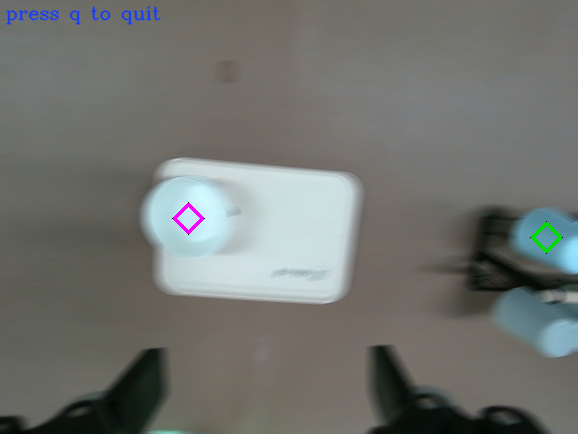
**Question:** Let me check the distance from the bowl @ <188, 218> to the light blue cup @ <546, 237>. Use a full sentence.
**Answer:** In the real scene, the bowl @ <188, 218> and the light blue cup @ <546, 237> are separated by 500 mm, point to point.

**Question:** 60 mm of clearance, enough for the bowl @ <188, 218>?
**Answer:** No.

